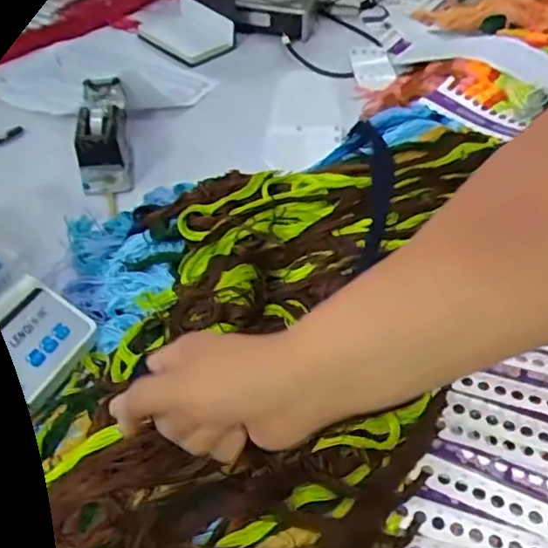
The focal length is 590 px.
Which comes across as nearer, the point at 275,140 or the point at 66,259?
the point at 66,259

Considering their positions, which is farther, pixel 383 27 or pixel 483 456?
pixel 383 27

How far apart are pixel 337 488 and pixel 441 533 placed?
0.269 ft

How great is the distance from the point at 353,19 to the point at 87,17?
0.480 m

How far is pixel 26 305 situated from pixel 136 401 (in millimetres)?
242

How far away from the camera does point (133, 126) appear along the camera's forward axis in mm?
826

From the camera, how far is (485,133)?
706 mm

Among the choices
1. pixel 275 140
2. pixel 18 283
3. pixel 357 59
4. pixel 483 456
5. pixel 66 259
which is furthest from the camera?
pixel 357 59

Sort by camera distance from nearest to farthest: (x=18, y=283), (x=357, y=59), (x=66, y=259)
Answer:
(x=18, y=283), (x=66, y=259), (x=357, y=59)

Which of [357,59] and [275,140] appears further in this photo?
[357,59]

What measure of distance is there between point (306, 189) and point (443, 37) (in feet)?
1.814

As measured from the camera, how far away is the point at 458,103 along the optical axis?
766 millimetres

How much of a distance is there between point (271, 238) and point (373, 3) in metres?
0.716

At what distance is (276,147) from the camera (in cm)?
83.7

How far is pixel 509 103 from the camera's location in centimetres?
75.7

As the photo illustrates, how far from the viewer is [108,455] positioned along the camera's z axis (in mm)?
397

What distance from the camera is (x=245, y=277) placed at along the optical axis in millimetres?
503

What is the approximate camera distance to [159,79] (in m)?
0.912

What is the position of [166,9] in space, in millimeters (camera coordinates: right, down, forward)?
(-193, -474, 1055)

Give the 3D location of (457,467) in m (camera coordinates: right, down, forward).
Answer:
(0.147, 0.155, 0.472)

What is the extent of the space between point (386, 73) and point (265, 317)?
567 mm

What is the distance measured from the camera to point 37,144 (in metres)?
0.786

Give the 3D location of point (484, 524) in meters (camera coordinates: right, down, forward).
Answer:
(0.155, 0.184, 0.432)
